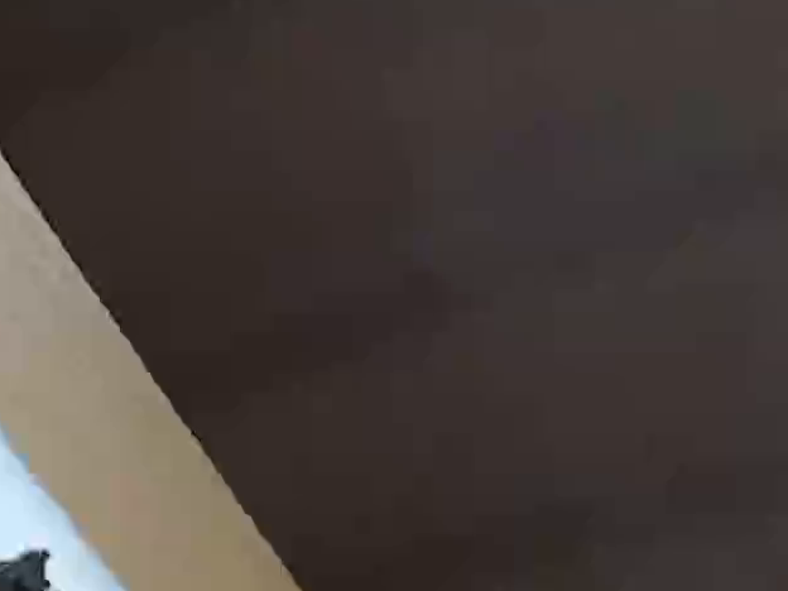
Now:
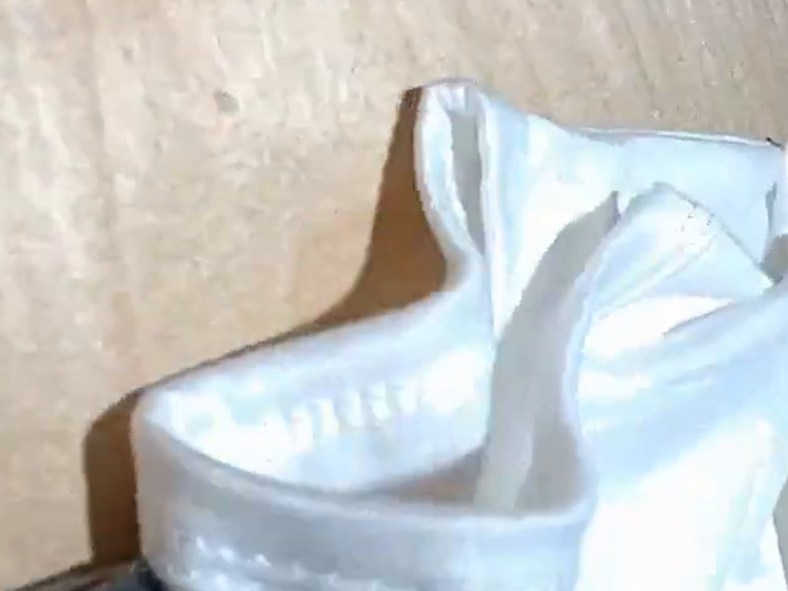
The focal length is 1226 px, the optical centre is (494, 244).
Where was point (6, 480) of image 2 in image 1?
out of view
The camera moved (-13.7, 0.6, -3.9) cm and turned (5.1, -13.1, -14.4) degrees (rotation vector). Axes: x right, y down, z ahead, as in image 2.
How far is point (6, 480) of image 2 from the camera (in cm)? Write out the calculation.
Match in image 1: out of view, so can't triangulate
Depth by eye: about 10.7 cm
